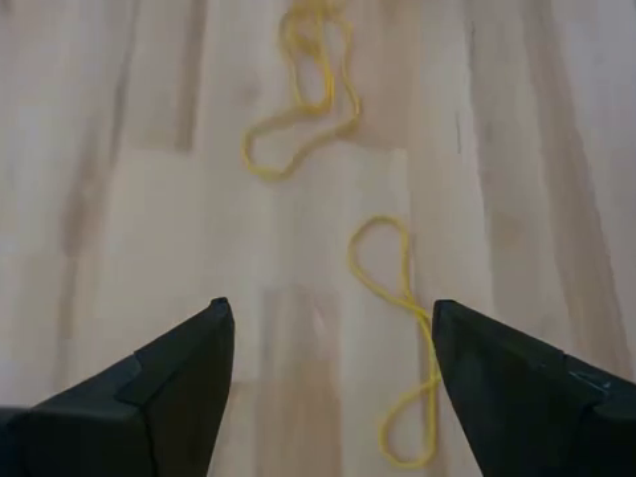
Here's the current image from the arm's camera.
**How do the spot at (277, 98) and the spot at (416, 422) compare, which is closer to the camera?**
The spot at (416, 422).

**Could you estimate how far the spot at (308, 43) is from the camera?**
About 28 cm.

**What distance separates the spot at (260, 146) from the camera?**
About 26 cm.

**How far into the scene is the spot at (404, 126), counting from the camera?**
About 28 cm.

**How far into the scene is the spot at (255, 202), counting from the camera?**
About 25 cm.

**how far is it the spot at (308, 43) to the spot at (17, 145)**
About 19 cm.

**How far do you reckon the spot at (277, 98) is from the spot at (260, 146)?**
About 4 cm.

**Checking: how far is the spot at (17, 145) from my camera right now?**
About 24 cm.

